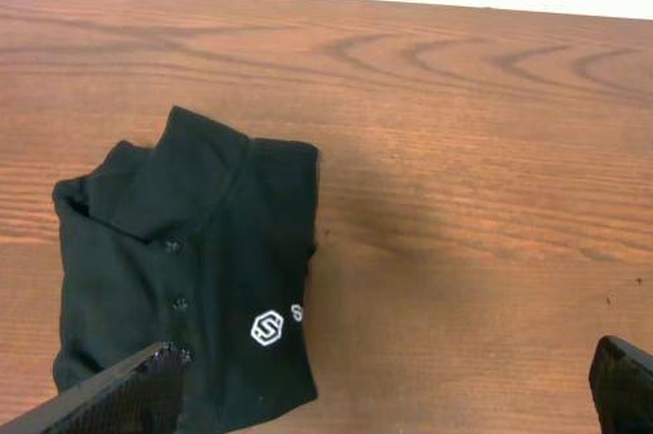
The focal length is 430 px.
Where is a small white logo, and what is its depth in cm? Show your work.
Location: (267, 322)
Opposite edges: (264, 345), (270, 310)
Apparent size = sqrt((270 - 264)^2 + (345 - 310)^2) = 36 px
Physical size ≈ 2.4 cm
Distance from the camera = focal length * physical size / apparent size = 430 * 2.4 / 36 = 28.7 cm
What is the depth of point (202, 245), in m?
0.317
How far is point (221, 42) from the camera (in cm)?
48.5
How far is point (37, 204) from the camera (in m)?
0.370
